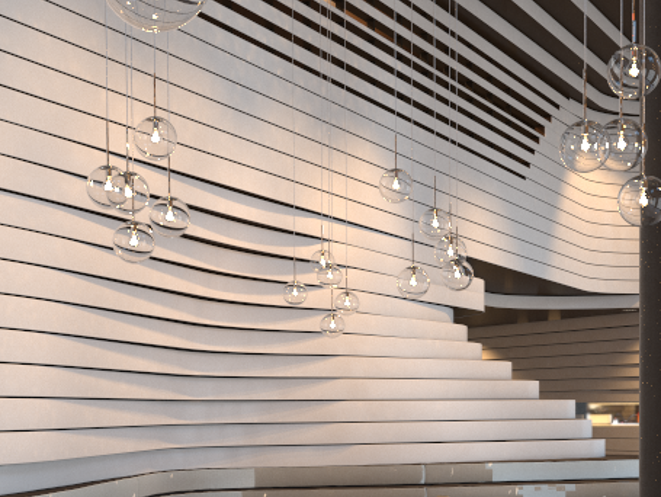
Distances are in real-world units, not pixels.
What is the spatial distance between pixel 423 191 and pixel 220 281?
3279 mm

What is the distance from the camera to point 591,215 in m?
17.1

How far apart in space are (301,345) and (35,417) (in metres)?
3.52

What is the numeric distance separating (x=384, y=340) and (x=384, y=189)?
4483 millimetres

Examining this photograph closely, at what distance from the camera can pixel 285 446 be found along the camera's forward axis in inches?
401

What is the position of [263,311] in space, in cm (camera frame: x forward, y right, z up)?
(986, -51, -49)

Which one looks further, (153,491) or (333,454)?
(333,454)

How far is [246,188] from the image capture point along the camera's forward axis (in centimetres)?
908

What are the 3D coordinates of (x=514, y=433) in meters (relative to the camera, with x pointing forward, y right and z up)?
(11.18, 1.62, -1.62)

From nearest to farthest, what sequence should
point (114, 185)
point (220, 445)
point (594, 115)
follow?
1. point (114, 185)
2. point (220, 445)
3. point (594, 115)

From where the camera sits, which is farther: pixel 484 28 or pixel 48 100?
pixel 484 28

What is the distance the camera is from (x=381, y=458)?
1044cm

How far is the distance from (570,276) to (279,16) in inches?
300

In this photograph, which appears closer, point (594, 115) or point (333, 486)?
point (333, 486)

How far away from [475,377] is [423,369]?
70 cm

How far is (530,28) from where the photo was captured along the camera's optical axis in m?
14.3

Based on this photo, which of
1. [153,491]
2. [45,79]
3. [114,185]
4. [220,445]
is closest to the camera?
[114,185]

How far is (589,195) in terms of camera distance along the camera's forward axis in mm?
17100

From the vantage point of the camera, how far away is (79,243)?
7439 mm

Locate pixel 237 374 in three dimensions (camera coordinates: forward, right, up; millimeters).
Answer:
(9794, -713, -959)

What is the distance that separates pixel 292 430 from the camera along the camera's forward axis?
33.5 feet

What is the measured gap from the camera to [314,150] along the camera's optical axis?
1007 cm

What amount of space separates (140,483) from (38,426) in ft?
6.92
